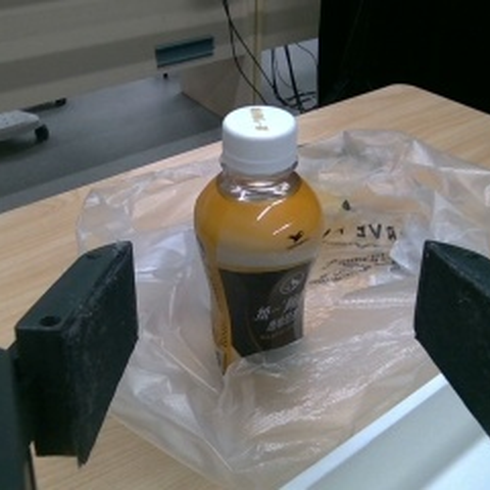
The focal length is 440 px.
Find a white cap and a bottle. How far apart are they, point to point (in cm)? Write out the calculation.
White cap: pixel (258, 127), depth ≈ 16.9 cm
Bottle: pixel (258, 219), depth ≈ 17.9 cm
Gap across the image ≈ 3.4 cm
Depth gap = 17.9 − 16.9 = 1.0 cm
Distance = √(gap across the image² + depth gap²) = √(3.4² + 1.0²) = 3.5 cm
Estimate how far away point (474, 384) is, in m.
0.082
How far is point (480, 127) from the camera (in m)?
0.529
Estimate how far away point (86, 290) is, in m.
0.078
